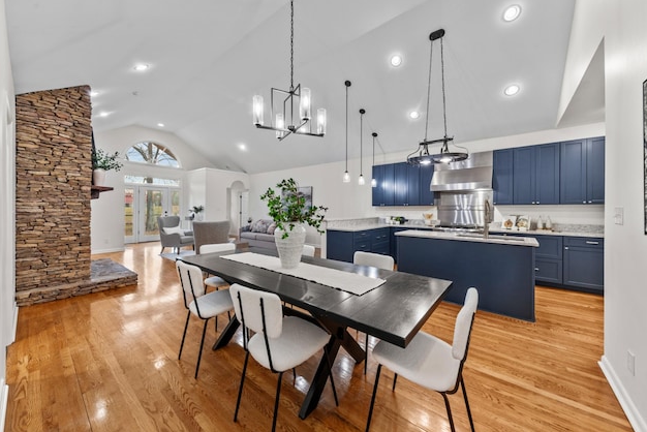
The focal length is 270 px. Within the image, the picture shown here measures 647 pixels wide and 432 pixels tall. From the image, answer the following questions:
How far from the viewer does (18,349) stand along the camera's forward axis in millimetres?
2368

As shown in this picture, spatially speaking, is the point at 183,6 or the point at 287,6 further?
the point at 287,6

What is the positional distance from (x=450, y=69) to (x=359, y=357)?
4.14 meters

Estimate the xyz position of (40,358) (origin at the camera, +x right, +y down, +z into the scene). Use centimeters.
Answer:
(-231, 116, 225)

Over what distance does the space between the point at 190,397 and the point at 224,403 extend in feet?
0.82

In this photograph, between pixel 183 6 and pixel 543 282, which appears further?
pixel 543 282

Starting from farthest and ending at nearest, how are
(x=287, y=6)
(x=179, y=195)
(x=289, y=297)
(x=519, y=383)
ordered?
1. (x=179, y=195)
2. (x=287, y=6)
3. (x=519, y=383)
4. (x=289, y=297)

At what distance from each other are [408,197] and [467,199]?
1.16 meters

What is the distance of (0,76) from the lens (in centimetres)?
167

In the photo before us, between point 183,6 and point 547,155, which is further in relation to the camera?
point 547,155

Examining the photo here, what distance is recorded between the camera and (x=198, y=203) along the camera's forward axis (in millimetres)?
9073

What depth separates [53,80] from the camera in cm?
285

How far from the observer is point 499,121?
4.72m

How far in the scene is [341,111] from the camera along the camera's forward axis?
5.60 m

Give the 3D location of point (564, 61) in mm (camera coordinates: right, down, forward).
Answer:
(3100, -1984, 3495)

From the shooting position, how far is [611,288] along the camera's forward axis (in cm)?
197

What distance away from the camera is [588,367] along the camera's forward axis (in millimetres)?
2112

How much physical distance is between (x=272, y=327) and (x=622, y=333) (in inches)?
88.3

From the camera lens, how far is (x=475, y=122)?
490cm

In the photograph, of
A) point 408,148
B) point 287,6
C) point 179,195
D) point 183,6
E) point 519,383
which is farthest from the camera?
point 179,195

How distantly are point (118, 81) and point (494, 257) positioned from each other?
5.27m

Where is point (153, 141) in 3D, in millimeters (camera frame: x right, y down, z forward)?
(-5271, -2323, 8539)

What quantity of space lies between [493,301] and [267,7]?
4.20 meters
